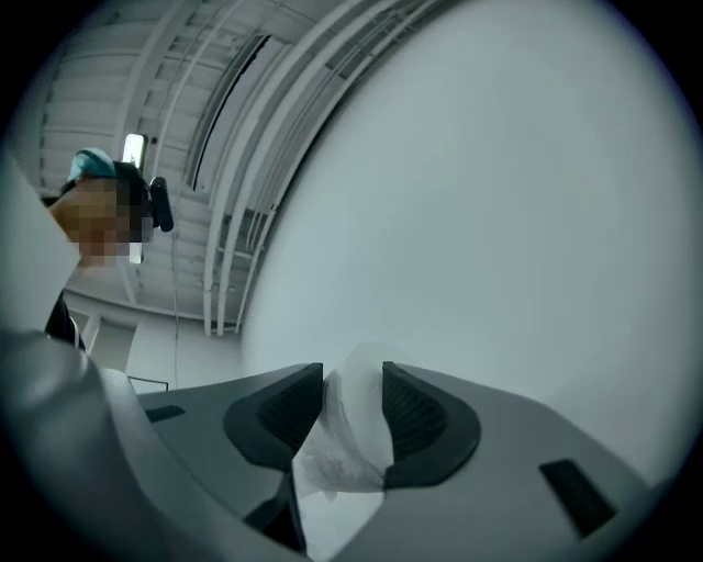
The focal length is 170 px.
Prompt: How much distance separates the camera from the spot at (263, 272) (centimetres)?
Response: 138.4 centimetres.

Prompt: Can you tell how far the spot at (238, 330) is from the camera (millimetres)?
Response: 2069 millimetres.

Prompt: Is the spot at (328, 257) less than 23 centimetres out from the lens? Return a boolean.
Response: False

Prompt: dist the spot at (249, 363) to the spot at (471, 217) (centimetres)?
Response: 176.5 centimetres.

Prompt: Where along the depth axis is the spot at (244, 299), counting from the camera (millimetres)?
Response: 1663 millimetres.

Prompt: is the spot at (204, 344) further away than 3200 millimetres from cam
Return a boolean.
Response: False

